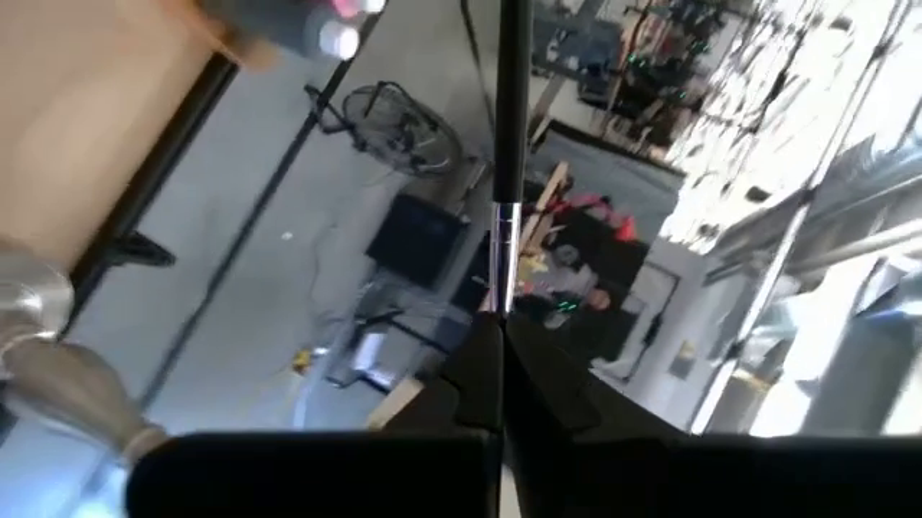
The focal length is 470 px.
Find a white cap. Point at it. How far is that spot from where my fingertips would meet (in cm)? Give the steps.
Where the fingertips would meet: at (504, 336), depth ≈ 10.9 cm
White cap: at (337, 33), depth ≈ 40.0 cm
Forward = object depth − fingertip depth = 40.0 − 10.9 = 29.1 cm
Right of the fingertips ≈ -11.5 cm
Down from the fingertips ≈ -21.0 cm
Straight-line distance = √(forward² + right² + down²) = √(29.1² + (-11.5)² + (-21.0)²) = 37.7 cm
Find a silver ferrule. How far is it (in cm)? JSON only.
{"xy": [507, 210], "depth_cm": 9.9}
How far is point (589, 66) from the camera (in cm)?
346.6
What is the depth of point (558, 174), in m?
2.940
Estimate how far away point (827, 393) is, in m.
2.393
